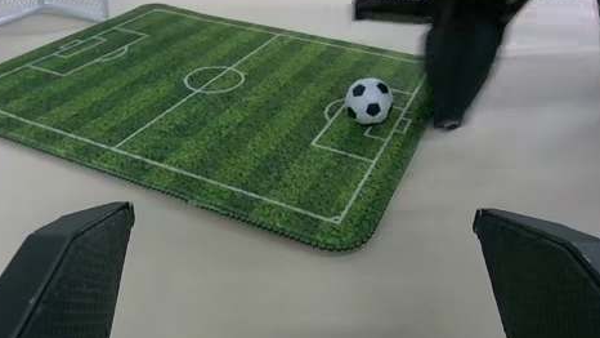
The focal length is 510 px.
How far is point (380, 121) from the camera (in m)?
0.25
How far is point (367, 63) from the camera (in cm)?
31.9
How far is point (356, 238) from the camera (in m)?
0.18
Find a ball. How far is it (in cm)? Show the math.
Location: (370, 101)
Opposite edges: (344, 101), (393, 101)
Size in pixels = 393 − 344 = 49 px
Physical size ≈ 2.4 cm
Distance from the camera = focal length × physical size ÷ size in pixels = 510 × 2.4 ÷ 49 = 25.0 cm
